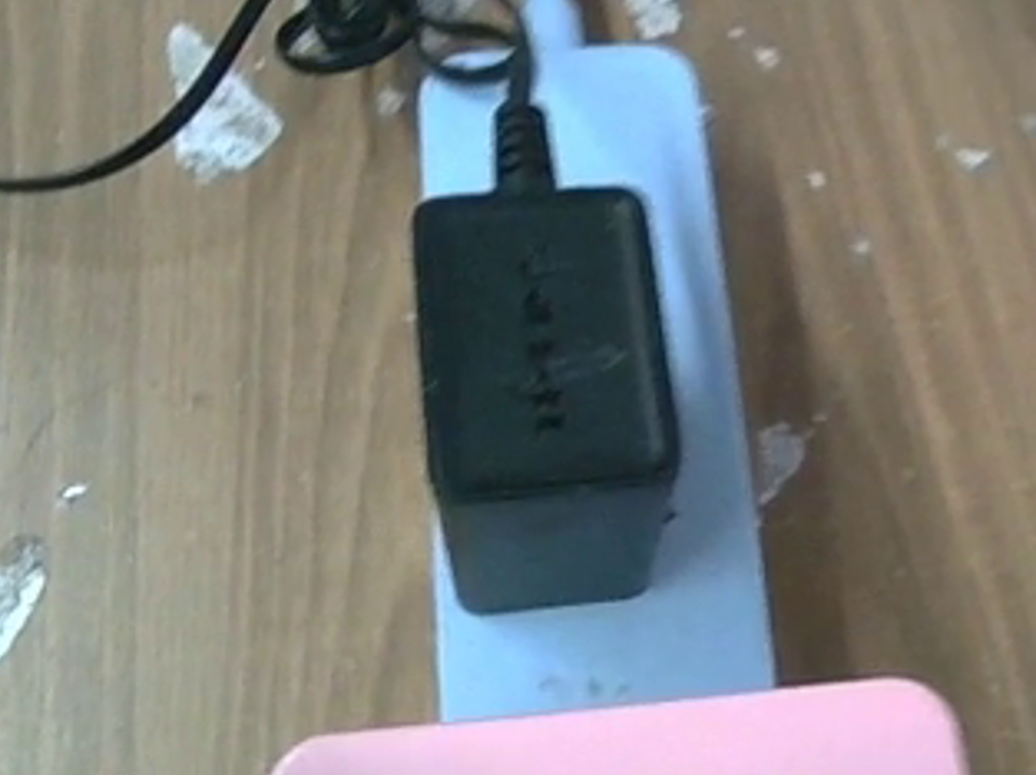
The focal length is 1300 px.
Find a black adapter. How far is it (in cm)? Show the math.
Location: (547, 402)
Opposite edges: (421, 369), (664, 342)
Apparent size = sqrt((664 - 421)^2 + (369 - 342)^2) = 244 px
Physical size: about 2.5 cm
Distance from the camera = focal length * physical size / apparent size = 1300 * 2.5 / 244 = 13.3 cm
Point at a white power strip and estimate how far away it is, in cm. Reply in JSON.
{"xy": [620, 104], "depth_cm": 20.1}
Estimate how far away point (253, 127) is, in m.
0.228
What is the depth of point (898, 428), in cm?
21.5
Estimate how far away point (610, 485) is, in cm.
12.9
